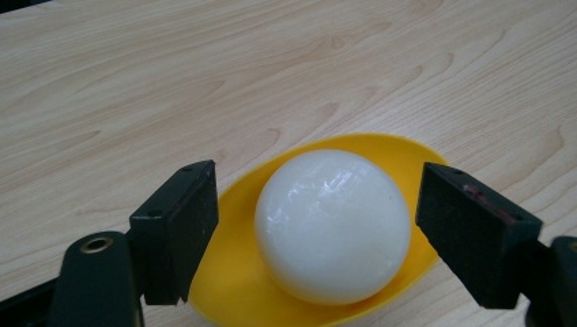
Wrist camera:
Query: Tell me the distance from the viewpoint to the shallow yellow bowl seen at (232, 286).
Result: 13.0 centimetres
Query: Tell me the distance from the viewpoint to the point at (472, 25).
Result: 27.0 centimetres
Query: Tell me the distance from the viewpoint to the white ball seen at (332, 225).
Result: 11.5 centimetres
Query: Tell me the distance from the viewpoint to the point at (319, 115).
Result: 22.0 centimetres
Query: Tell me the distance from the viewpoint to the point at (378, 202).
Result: 12.0 centimetres
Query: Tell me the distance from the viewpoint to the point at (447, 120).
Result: 21.9 centimetres
